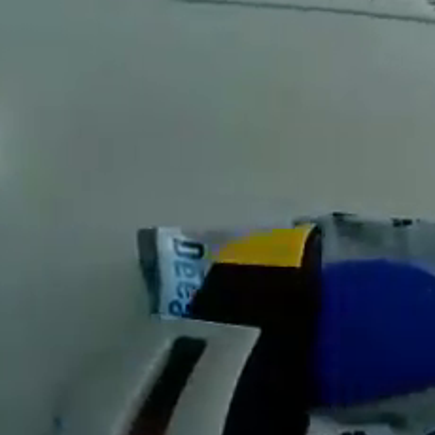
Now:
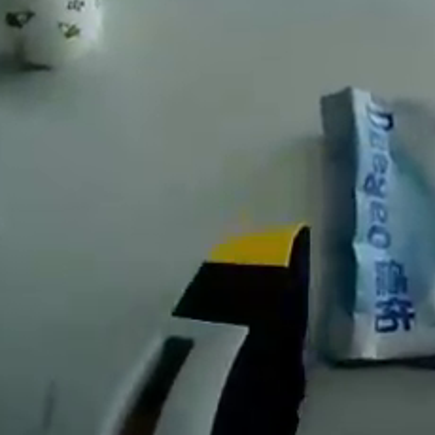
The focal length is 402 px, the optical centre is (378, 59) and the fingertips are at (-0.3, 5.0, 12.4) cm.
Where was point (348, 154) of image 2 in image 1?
[155, 284]
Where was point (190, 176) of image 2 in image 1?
[53, 287]
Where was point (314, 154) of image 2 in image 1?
[144, 275]
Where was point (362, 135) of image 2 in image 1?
[166, 267]
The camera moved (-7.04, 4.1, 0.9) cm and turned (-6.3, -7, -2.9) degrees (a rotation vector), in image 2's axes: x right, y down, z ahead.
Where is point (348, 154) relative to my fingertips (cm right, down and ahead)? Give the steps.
In image 1: (155, 284)
Lens distortion: too large to triangulate
Depth ≈ 14.5 cm
Right of the camera = (x − centre x) × depth ÷ focal length = (348 − 378) × 14.5 ÷ 402 = -1.1 cm
Down from the camera = (y − centre y) × depth ÷ focal length = (154 − 59) × 14.5 ÷ 402 = 3.4 cm
From the fingertips = (right, down, depth) − fingertips = (-1.1, 3.4, 14.5) − (-0.3, 5.0, 12.4) = (-0.8, -1.6, 2.1) cm
Would closing now pinch that exact spot? no
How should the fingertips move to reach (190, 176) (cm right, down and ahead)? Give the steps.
In image 1: (53, 287)
Lens distortion: too large to triangulate
Depth ≈ 14.1 cm
Right of the camera ≈ -7.4 cm
Down from the camera ≈ 4.6 cm
From the fingertips = (right, down, depth) − fingertips = (-7.4, 4.6, 14.1) − (-0.3, 5.0, 12.4) = (-7.1, -0.4, 1.7) cm
Would closing now pinch that exact spot? no
